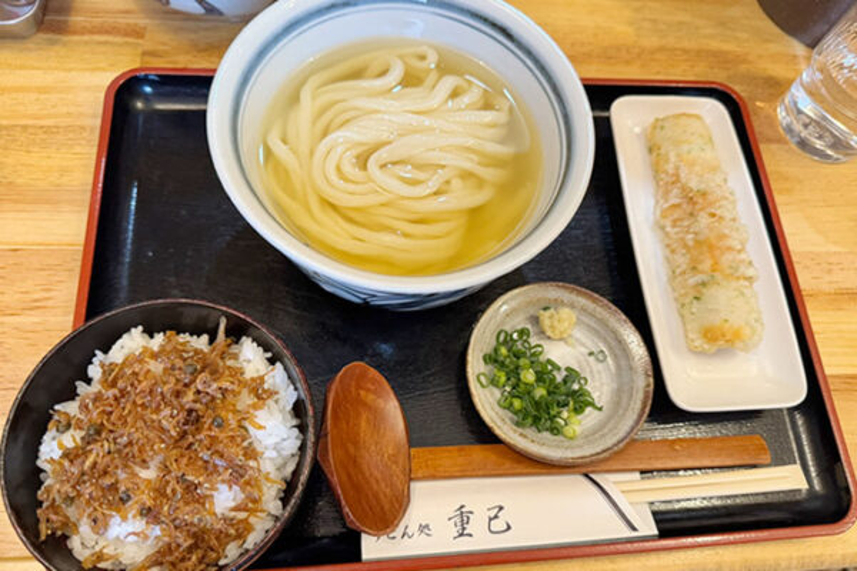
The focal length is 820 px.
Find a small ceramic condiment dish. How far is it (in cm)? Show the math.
Position in the image: (579, 351)
Endpoints: (494, 301), (633, 434)
Span in the image = sqrt((633 - 494)^2 + (434 - 301)^2) = 192 px
Real span ≈ 9.1 cm
Depth = focal length * real span / span in the image = 820 * 9.1 / 192 = 38.9 cm
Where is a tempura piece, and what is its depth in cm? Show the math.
Position in the image: (703, 239)
Endpoints: (672, 116), (729, 344)
Span in the image = sqrt((729 - 672)^2 + (344 - 116)^2) = 235 px
Real span ≈ 12.0 cm
Depth = focal length * real span / span in the image = 820 * 12.0 / 235 = 41.9 cm
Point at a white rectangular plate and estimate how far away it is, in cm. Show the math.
Position in the image: (679, 361)
Endpoints: (647, 96), (750, 407)
Span in the image = sqrt((750 - 647)^2 + (407 - 96)^2) = 328 px
Real span ≈ 16.3 cm
Depth = focal length * real span / span in the image = 820 * 16.3 / 328 = 40.8 cm
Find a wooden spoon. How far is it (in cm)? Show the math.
Position in the image: (392, 461)
Endpoints: (319, 448), (769, 461)
Span in the image = sqrt((769 - 319)^2 + (461 - 448)^2) = 450 px
Real span ≈ 19.3 cm
Depth = focal length * real span / span in the image = 820 * 19.3 / 450 = 35.2 cm
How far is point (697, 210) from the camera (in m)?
0.42
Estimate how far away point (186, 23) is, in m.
0.46
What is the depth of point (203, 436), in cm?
32.3
